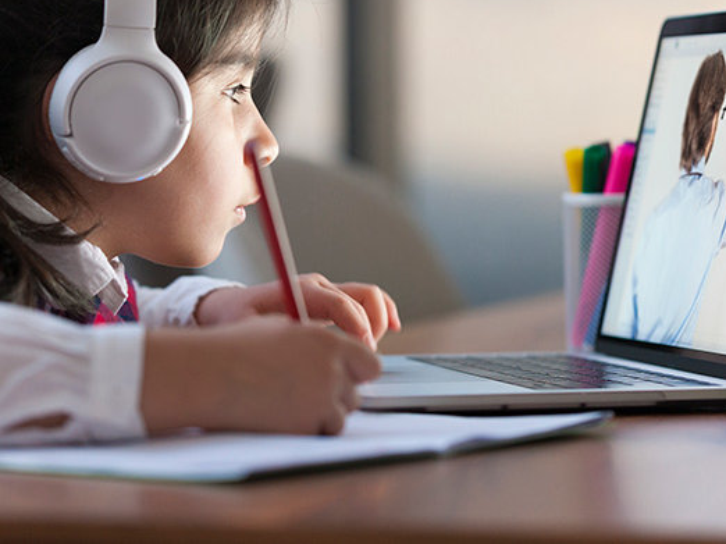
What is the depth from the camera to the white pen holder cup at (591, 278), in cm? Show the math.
Edges: (586, 193), (586, 348)
True span across the line of sight ≈ 9.1 cm
Span in the image = 348 − 193 = 155 px
Focal length ≈ 2400 px
Depth = focal length × true span ÷ span in the image = 2400 × 9.1 ÷ 155 = 140.9 cm
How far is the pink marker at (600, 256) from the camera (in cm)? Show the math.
Edges: (625, 140), (580, 347)
True span across the line of sight ≈ 12.4 cm
Span in the image = √((625 − 580)² + (347 − 140)²) = 212 px
Depth = focal length × true span ÷ span in the image = 2400 × 12.4 ÷ 212 = 140.4 cm
